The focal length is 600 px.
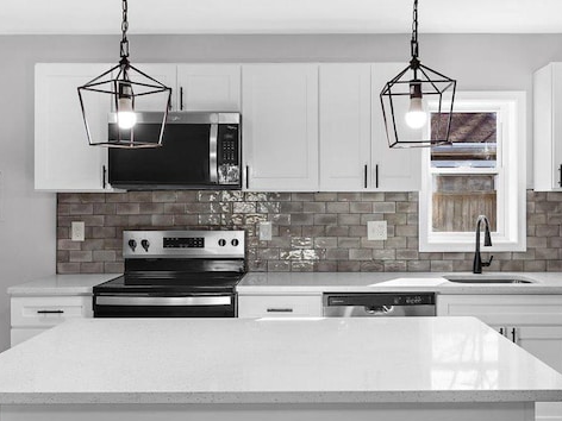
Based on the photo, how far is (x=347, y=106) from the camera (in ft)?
11.4

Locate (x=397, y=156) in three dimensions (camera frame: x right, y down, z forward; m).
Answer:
(0.68, -0.32, 3.49)

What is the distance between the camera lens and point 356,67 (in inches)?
137

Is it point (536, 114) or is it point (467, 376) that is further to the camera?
point (536, 114)

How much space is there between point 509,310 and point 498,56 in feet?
5.38

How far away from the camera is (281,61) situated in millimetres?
3793

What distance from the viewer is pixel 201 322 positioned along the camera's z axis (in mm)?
2221

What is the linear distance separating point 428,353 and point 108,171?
228cm

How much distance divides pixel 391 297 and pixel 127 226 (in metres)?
1.74

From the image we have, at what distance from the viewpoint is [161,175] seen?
339cm

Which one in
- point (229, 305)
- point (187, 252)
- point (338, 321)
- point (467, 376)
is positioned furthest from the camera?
point (187, 252)

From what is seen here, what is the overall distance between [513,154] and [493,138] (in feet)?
0.56

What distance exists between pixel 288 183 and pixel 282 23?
97 cm

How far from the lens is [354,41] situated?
3784 mm

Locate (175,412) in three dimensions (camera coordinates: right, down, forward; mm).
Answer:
(-262, 503, 1509)

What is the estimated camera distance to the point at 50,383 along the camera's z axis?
1.47m

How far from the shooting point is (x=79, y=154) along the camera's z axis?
3.55 meters

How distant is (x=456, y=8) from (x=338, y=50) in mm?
798

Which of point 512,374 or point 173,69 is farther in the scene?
point 173,69

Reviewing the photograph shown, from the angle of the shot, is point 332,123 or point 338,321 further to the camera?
point 332,123

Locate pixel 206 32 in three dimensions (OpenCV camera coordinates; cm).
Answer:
(-47, -112, 380)

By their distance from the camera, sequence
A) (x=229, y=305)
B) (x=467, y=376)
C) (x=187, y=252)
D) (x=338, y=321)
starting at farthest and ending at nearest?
(x=187, y=252) > (x=229, y=305) > (x=338, y=321) > (x=467, y=376)

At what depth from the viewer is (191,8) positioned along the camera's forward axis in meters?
3.36
